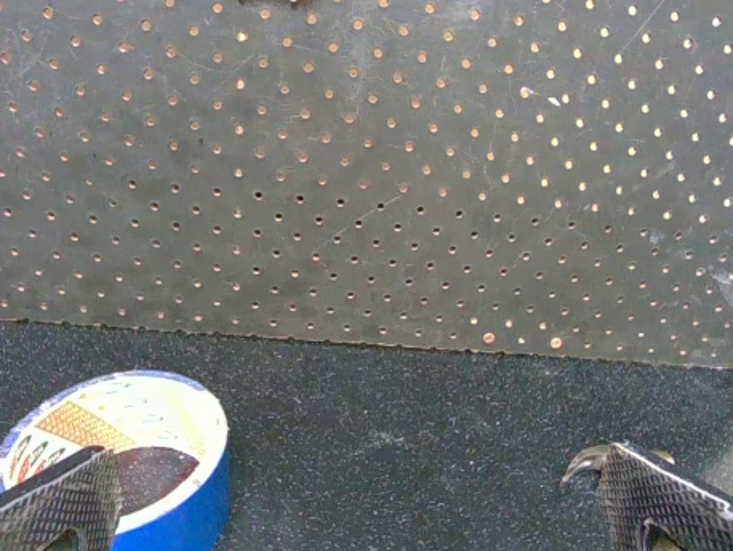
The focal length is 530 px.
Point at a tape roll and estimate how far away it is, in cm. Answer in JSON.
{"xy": [146, 414], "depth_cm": 25.7}
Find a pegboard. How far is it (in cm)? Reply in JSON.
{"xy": [544, 176], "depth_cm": 31.9}
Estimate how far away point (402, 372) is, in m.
0.352
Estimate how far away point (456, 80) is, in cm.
29.3
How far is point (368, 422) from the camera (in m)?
0.310
